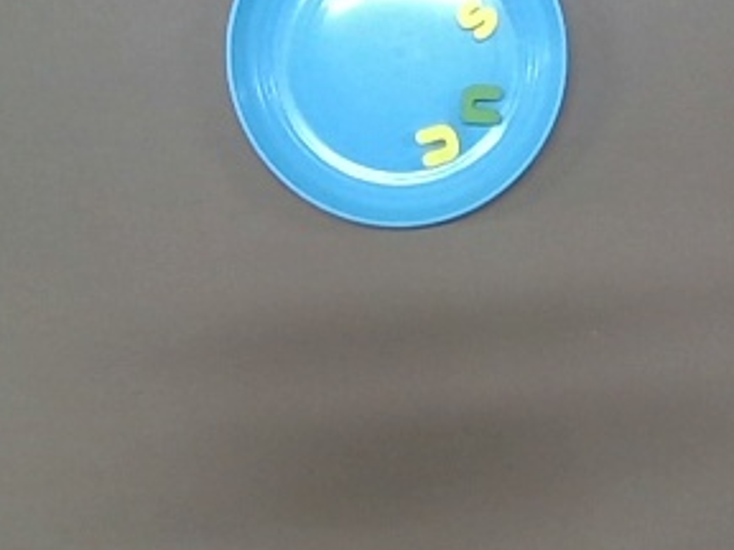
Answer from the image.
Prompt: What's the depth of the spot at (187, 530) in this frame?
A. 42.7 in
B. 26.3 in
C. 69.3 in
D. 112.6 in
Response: B

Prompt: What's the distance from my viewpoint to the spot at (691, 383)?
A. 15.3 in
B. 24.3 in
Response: B

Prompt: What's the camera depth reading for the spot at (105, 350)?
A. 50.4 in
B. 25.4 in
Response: B

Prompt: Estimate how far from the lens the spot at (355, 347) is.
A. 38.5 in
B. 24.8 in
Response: B

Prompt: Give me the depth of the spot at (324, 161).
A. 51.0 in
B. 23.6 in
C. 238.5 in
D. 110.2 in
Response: B

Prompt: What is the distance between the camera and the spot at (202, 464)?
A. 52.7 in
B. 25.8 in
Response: B

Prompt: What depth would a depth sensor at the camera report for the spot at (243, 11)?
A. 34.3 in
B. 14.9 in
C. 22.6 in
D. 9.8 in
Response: C

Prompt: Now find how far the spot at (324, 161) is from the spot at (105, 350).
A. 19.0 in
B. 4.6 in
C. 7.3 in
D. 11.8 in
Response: C

